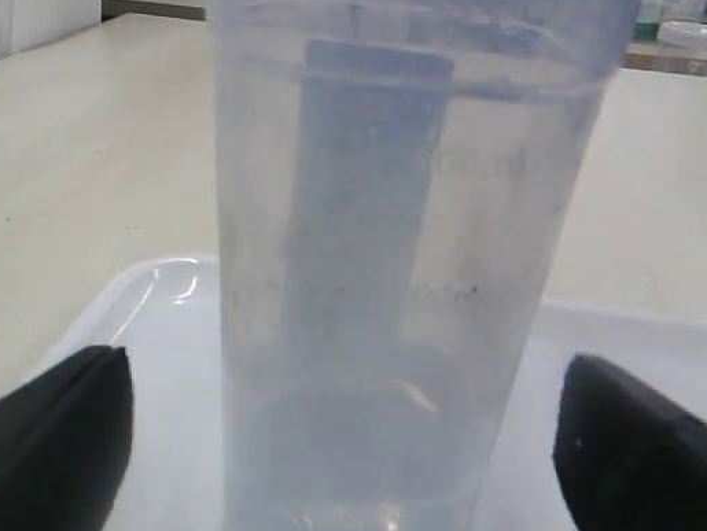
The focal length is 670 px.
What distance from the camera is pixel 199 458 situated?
0.670 feet

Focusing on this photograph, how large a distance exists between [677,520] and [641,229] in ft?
0.99

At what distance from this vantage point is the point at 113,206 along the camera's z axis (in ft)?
1.10

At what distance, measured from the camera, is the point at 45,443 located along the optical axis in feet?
0.29

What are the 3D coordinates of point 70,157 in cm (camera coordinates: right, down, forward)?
(-16.0, -6.1, 38.2)

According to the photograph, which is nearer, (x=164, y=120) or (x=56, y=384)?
(x=56, y=384)

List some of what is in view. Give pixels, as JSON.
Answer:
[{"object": "container", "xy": [397, 294]}]

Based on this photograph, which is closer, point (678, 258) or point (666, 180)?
point (678, 258)

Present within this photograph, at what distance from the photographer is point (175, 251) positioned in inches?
11.81

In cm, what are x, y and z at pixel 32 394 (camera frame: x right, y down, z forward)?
(-4.4, 1.8, 9.4)

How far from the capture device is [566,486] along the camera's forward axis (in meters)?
0.12

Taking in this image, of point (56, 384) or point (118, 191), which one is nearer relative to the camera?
point (56, 384)

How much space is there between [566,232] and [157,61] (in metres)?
0.39

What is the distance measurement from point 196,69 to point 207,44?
85mm

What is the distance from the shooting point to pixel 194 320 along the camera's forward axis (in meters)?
0.26

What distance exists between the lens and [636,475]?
9.4cm

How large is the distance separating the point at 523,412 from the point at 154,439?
0.390 ft

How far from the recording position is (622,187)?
407mm
